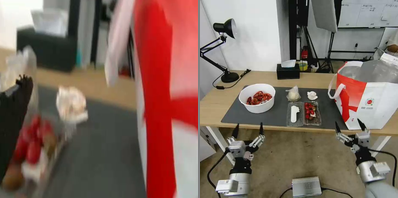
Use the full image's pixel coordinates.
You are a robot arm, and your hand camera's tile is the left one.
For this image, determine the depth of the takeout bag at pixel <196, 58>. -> 18.1 cm.
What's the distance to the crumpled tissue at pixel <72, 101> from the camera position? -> 48.8 cm.
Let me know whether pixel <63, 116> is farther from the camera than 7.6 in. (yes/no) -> Yes.
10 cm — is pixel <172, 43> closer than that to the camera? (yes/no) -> No.
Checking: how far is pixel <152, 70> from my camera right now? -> 22.9 cm.
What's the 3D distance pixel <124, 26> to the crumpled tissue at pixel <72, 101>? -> 27.6 cm.
